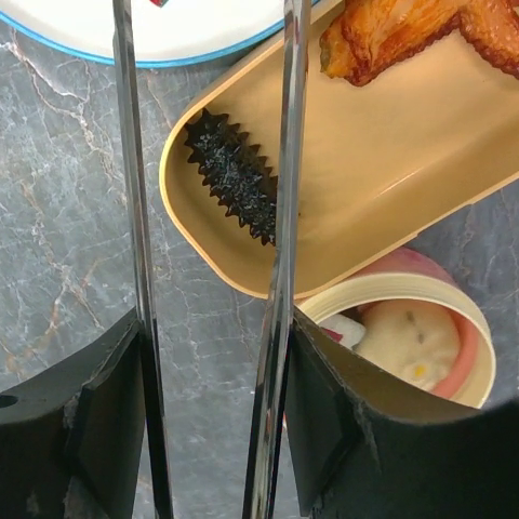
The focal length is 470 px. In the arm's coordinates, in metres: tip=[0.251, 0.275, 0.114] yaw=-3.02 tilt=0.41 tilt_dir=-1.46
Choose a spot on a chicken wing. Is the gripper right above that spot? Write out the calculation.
Chicken wing: pixel (424, 27)
Going straight down, the gripper lands at: (216, 209)
Offset right in the picture ≈ 0.082 m
Offset up in the picture ≈ 0.082 m
Picture right, in the arm's axes = (cos(yaw), sin(yaw)) = (cos(-3.02), sin(-3.02)) = (-0.993, -0.121)
Picture up, in the arm's axes = (-sin(yaw), cos(yaw)) = (0.121, -0.993)
Move = offset right × picture right + offset up × picture up = 0.082 × (-0.993, -0.121) + 0.082 × (0.121, -0.993) = (-0.072, -0.091) m
Target = tip + move = (0.251, 0.275) + (-0.072, -0.091) = (0.179, 0.184) m
Length of the move = √((-0.072)² + (-0.091)²) = 0.116 m
Lined up (within 0.02 m)? 0.116 ≥ 0.02, so no
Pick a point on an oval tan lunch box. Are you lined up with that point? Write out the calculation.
Oval tan lunch box: pixel (370, 141)
Going straight down, the gripper lands at: (216, 209)
Offset right in the picture ≈ 0.073 m
Offset up in the picture ≈ 0.032 m
Picture right, in the arm's axes = (cos(yaw), sin(yaw)) = (cos(-3.02), sin(-3.02)) = (-0.993, -0.121)
Picture up, in the arm's axes = (-sin(yaw), cos(yaw)) = (0.121, -0.993)
Move = offset right × picture right + offset up × picture up = 0.073 × (-0.993, -0.121) + 0.032 × (0.121, -0.993) = (-0.069, -0.041) m
Target = tip + move = (0.251, 0.275) + (-0.069, -0.041) = (0.182, 0.234) m
Length of the move = √((-0.069)² + (-0.041)²) = 0.080 m
Lined up (within 0.02 m)? 0.080 ≥ 0.02, so no
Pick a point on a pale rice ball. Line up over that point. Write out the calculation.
Pale rice ball: pixel (413, 341)
Going straight down, the gripper lands at: (216, 209)
Offset right in the picture ≈ 0.102 m
Offset up in the picture ≈ -0.065 m
Picture right, in the arm's axes = (cos(yaw), sin(yaw)) = (cos(-3.02), sin(-3.02)) = (-0.993, -0.121)
Picture up, in the arm's axes = (-sin(yaw), cos(yaw)) = (0.121, -0.993)
Move = offset right × picture right + offset up × picture up = 0.102 × (-0.993, -0.121) + (-0.065) × (0.121, -0.993) = (-0.109, 0.052) m
Target = tip + move = (0.251, 0.275) + (-0.109, 0.052) = (0.142, 0.327) m
Length of the move = √((-0.109)² + 0.052²) = 0.121 m
Already lined up (within 0.02 m)? 0.121 ≥ 0.02, so no
